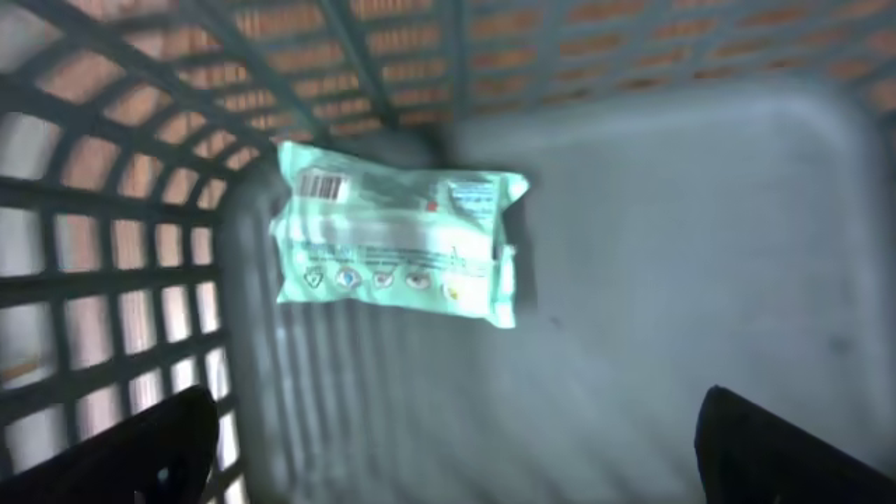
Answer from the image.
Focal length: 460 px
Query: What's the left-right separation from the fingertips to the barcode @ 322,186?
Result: 6.3 cm to the left
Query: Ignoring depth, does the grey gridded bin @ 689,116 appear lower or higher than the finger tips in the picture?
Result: higher
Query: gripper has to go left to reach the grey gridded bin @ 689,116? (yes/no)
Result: no
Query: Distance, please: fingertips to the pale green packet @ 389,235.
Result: 13.8 cm
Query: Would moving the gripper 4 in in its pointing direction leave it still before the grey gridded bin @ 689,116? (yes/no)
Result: yes
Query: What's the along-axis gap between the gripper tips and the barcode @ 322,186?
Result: 14.9 cm
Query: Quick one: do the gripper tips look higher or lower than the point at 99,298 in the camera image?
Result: lower
